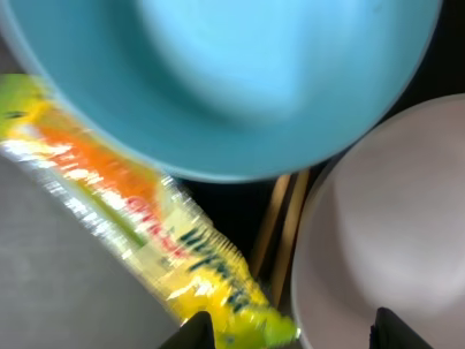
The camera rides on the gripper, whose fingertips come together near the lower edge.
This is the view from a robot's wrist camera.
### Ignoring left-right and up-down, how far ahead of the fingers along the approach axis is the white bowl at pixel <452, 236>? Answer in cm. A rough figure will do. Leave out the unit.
8

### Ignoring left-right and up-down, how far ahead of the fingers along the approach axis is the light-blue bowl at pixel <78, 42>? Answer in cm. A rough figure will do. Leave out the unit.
5

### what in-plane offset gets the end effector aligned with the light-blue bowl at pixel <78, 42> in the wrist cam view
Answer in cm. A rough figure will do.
6 to the left; 7 up

